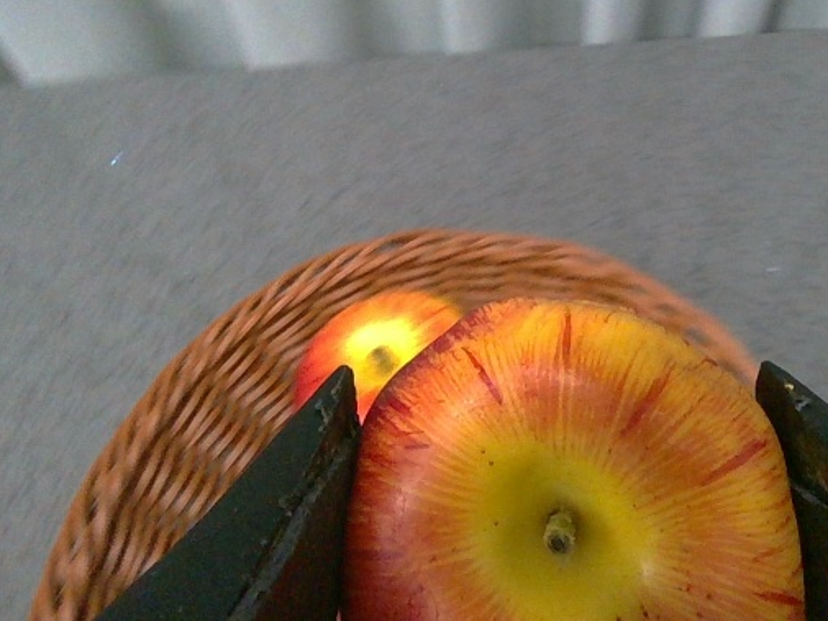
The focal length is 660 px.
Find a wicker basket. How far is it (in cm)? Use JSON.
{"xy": [215, 407], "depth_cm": 24.7}
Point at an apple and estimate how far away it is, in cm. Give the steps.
Position in the image: (561, 464)
Opposite edges: (358, 460), (782, 460)
Size in the image = 782 - 358 = 424 px
True size ≈ 5.4 cm
Distance = focal length × true size / size in the image = 660 × 5.4 / 424 = 8.4 cm
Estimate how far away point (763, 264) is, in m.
0.34
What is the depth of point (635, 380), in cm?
8.1
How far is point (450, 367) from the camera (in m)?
0.09
